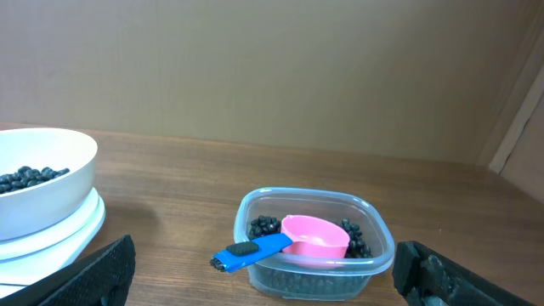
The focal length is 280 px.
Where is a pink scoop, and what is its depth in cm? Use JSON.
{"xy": [301, 225], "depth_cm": 32.3}
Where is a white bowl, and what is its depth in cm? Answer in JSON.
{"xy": [59, 149], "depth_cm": 36.7}
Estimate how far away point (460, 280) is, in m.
0.067
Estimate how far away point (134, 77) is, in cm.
57.8
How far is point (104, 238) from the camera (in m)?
0.337
